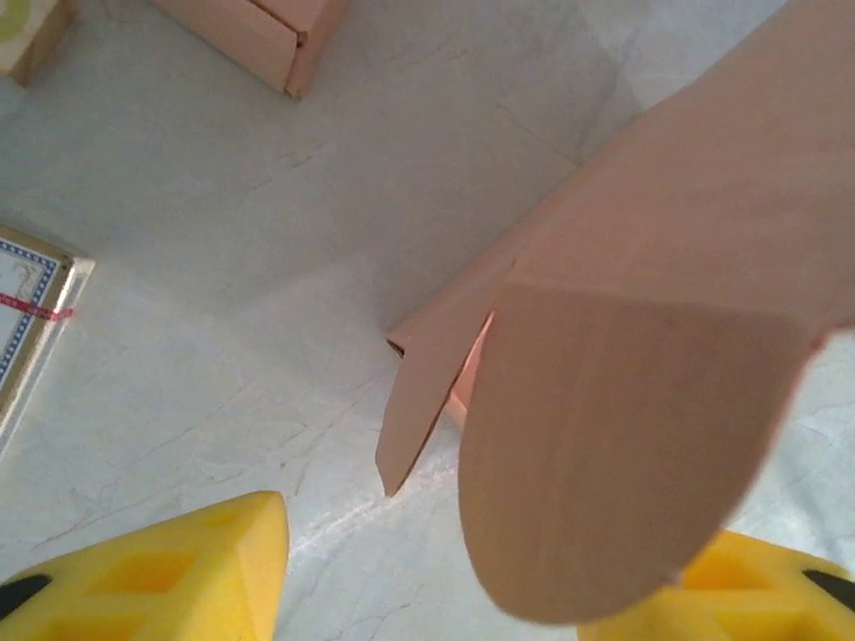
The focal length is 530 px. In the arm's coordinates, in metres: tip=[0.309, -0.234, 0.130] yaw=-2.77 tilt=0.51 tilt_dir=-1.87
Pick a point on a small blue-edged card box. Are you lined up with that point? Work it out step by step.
Small blue-edged card box: at (27, 321)
Spot straight below the gripper: (326, 399)
Error right in the picture ~ -0.088 m
Error up in the picture ~ 0.033 m
Picture right, in the arm's axes = (cos(yaw), sin(yaw)) = (cos(-2.77), sin(-2.77)) = (-0.932, -0.363)
Picture up, in the arm's axes = (-sin(yaw), cos(yaw)) = (0.363, -0.932)
Move = error right * picture right + error up * picture up = -0.088 * (-0.932, -0.363) + 0.033 * (0.363, -0.932) = (0.094, 0.001) m
Target = tip + move = (0.309, -0.234) + (0.094, 0.001) = (0.403, -0.233) m
Distance to move = sqrt(0.094**2 + 0.001**2) = 0.094 m
Lined up (within 0.02 m)? 0.094 >= 0.02, so no
